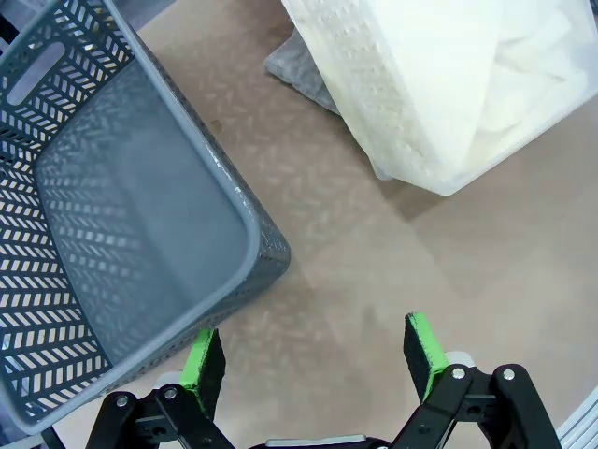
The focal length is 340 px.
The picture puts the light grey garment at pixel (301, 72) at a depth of 255mm.
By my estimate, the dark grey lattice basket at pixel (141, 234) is 275mm from the camera.
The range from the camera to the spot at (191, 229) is 268mm.
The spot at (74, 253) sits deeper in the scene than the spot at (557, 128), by 59mm.
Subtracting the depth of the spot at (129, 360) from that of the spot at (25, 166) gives 170mm.
